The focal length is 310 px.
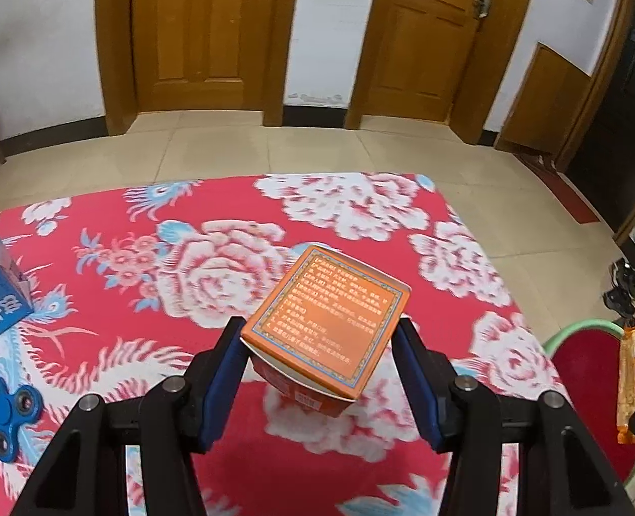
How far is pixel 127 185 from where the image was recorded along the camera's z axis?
1.107 m

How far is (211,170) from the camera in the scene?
1229 millimetres

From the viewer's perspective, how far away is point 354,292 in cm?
11.0

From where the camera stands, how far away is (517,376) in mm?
202

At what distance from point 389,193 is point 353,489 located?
29.3 centimetres

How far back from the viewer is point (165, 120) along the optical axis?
1.471m

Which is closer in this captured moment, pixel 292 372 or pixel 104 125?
pixel 292 372

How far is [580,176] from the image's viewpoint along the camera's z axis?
71.88 inches

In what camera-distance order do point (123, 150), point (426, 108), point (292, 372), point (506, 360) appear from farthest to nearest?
point (426, 108)
point (123, 150)
point (506, 360)
point (292, 372)

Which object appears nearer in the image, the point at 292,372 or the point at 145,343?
the point at 292,372

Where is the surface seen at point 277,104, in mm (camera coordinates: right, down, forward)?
(-208, -787, 1453)

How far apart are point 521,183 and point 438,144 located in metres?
0.610

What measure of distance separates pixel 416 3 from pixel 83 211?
191.2cm

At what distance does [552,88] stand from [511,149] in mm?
599

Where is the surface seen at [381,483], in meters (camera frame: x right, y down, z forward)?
(0.038, 0.137, 0.149)

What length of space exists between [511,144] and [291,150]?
1.652 m

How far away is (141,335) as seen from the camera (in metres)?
0.190

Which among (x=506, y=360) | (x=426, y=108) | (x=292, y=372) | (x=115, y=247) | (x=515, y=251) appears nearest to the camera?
(x=292, y=372)

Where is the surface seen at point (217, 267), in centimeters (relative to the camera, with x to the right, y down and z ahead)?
(-8.0, 0.8, 24.0)

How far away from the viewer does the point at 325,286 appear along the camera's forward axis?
11.0 centimetres

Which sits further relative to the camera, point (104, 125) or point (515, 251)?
point (104, 125)

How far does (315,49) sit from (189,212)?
1.377m

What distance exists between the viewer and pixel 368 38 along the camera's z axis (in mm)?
1240
